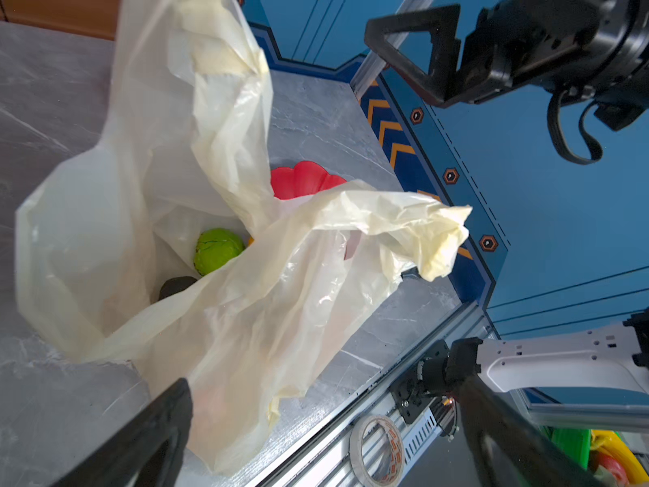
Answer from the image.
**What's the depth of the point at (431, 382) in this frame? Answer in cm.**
about 52.3 cm

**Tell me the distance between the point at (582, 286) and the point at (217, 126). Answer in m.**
about 0.781 m

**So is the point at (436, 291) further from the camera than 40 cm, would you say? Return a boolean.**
true

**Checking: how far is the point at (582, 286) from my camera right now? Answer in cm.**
about 59.0 cm

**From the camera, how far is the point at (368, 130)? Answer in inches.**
about 32.5 in

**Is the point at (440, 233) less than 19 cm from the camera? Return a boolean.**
true

